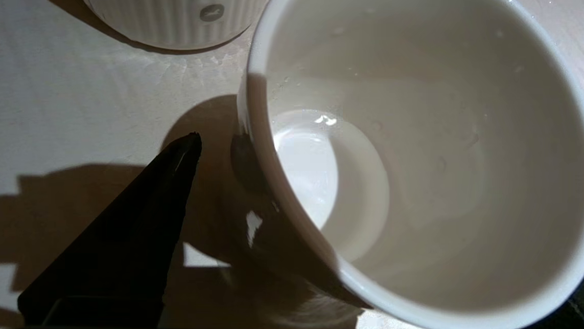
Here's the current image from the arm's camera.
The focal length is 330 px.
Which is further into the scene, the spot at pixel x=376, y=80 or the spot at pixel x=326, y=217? spot at pixel x=326, y=217
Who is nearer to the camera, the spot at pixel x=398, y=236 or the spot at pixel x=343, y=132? spot at pixel x=398, y=236
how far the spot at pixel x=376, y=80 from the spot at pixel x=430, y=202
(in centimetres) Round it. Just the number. 5
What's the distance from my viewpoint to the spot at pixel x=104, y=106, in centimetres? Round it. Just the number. 15
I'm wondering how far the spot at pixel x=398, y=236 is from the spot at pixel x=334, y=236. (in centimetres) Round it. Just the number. 3
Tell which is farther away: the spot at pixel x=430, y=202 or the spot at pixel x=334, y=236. spot at pixel x=334, y=236
